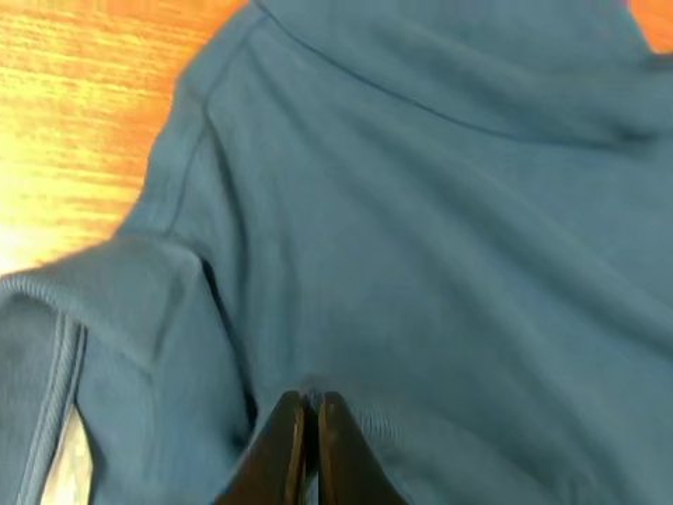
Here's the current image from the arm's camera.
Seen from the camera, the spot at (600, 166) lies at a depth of 258 millimeters.
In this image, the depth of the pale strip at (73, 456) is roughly 151 millimeters.
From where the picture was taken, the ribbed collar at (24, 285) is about 155 millimeters away.
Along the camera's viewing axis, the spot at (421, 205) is 224 millimeters out.
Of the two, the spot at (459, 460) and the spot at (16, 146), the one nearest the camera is the spot at (16, 146).
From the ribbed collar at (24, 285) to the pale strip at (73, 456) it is 62 millimeters.
